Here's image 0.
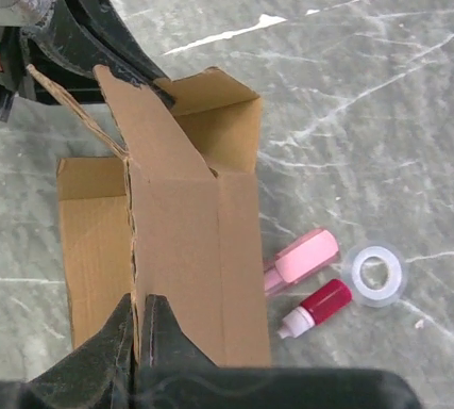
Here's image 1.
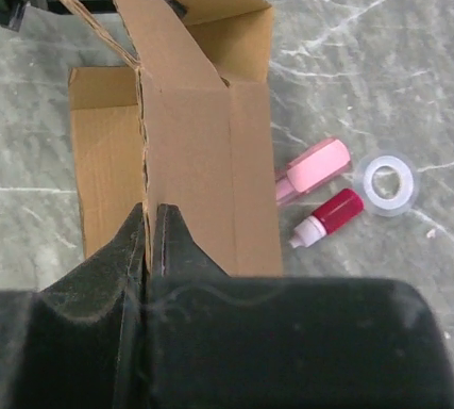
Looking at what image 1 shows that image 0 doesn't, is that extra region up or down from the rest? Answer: down
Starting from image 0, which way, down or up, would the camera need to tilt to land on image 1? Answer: down
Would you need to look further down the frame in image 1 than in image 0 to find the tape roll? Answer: no
